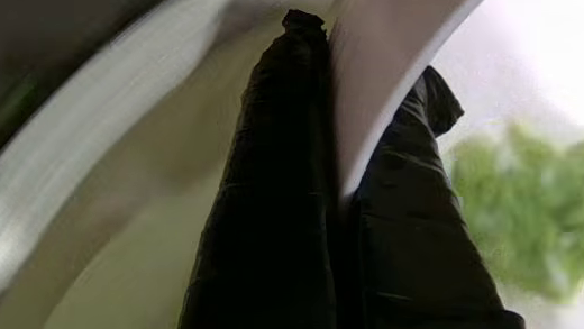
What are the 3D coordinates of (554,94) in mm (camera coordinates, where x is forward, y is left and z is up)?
(159, -56, 15)

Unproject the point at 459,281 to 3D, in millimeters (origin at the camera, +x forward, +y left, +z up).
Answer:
(83, -18, -13)

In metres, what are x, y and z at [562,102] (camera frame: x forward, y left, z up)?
(0.160, -0.058, 0.014)

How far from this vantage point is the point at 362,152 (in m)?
0.095

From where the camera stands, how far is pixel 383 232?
0.288ft

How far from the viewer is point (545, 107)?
6.31 inches

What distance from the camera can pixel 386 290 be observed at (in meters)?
0.081

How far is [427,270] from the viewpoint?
0.084 meters

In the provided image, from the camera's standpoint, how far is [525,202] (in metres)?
0.165

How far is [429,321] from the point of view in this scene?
0.258 ft

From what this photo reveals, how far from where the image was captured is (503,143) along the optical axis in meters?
0.163

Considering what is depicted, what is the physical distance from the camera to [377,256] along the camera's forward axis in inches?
3.34
